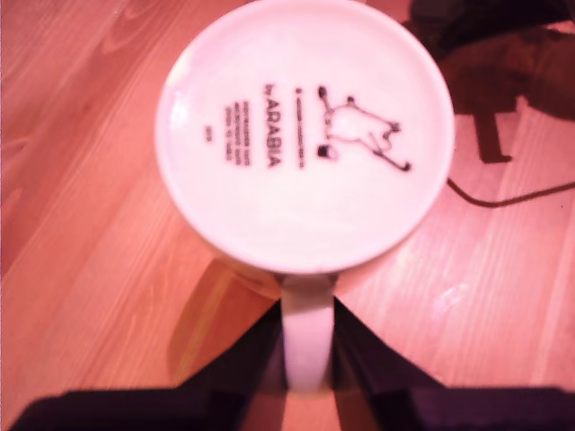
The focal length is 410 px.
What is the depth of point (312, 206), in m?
0.094
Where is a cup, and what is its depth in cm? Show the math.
Position in the image: (304, 118)
Edge pixels: (207, 243), (447, 93)
Apparent span = √((447 − 207)² + (243 − 93)²) = 283 px
Real span ≈ 6.7 cm
Distance from the camera = focal length × real span / apparent span = 410 × 6.7 / 283 = 9.7 cm
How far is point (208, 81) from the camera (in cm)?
10.0
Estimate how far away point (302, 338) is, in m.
0.107
